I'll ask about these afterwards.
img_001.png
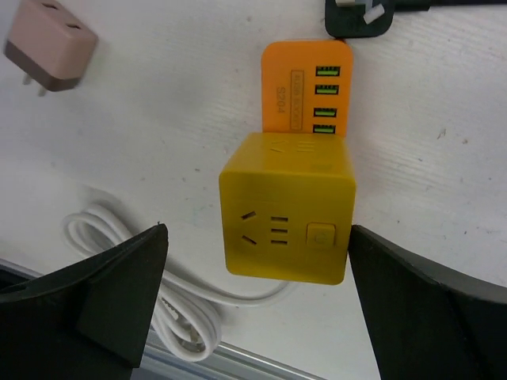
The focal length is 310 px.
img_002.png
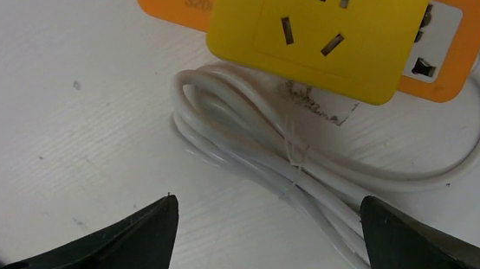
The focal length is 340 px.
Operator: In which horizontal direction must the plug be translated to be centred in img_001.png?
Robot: right
